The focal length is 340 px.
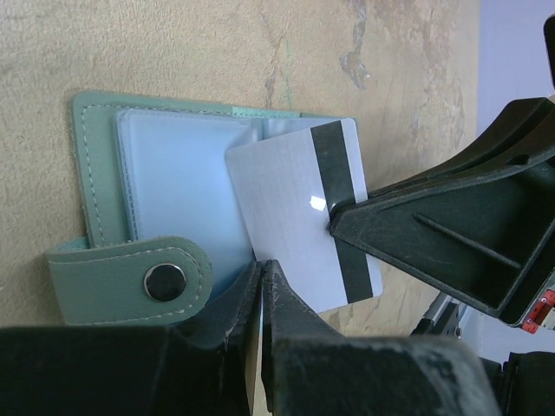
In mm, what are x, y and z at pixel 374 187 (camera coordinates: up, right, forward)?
(17, 67, 245)

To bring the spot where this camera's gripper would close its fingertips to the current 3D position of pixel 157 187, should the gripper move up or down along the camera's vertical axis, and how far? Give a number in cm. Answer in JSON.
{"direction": "up", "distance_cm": 3.2}

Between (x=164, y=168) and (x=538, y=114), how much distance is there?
0.165 m

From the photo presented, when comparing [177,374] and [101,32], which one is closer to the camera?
[177,374]

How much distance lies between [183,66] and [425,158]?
10.54 inches

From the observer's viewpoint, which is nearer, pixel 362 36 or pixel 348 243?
pixel 348 243

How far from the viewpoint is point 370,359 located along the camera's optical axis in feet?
0.103

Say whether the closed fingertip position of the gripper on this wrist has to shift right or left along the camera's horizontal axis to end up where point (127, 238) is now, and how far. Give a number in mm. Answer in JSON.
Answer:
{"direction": "left", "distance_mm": 37}

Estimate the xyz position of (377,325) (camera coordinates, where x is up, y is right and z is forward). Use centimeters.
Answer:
(-9.2, 7.7, 27.2)

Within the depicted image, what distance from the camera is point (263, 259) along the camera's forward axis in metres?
0.139

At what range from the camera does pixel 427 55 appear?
1.003 feet

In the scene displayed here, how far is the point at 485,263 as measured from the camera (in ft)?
0.492

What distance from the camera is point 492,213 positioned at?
145mm

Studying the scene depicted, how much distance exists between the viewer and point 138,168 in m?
0.095

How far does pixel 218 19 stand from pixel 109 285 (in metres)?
0.105

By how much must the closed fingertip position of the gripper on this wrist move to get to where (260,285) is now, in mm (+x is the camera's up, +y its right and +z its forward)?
(0, 1, -34)

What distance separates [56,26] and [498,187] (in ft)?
0.546

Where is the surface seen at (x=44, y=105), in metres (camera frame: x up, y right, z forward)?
(0.028, -0.063, 0.089)

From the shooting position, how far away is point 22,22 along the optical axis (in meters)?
0.084

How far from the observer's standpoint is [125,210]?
96 mm

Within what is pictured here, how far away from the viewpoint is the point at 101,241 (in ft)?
0.316

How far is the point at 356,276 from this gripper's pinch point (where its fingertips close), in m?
0.042

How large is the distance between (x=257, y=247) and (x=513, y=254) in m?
0.109

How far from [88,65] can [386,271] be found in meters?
0.245

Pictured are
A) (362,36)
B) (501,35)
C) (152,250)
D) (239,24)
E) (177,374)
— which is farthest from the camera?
(501,35)

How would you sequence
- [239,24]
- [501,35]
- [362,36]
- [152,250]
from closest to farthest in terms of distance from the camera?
[152,250]
[239,24]
[362,36]
[501,35]
